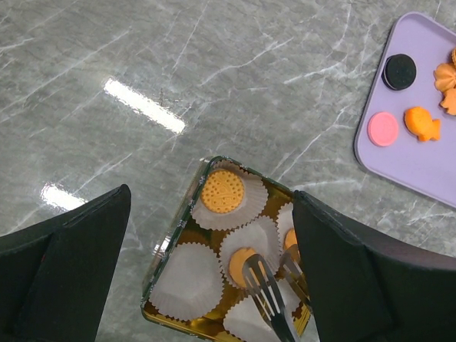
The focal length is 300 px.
From the camera's view, which side of the pink disc at x=382, y=129 faces away from the round orange cookie at x=222, y=194, right or left, so a sideways reach there won't hit the round orange cookie at x=222, y=194?

right

If the next step is backing off from the black disc at x=400, y=69, which way, right or left in the camera image, should the gripper head?

left

To make the round orange cookie at x=222, y=194's bounding box enclose the black disc at x=400, y=69 as well, do you extend it on the left or right side?

right

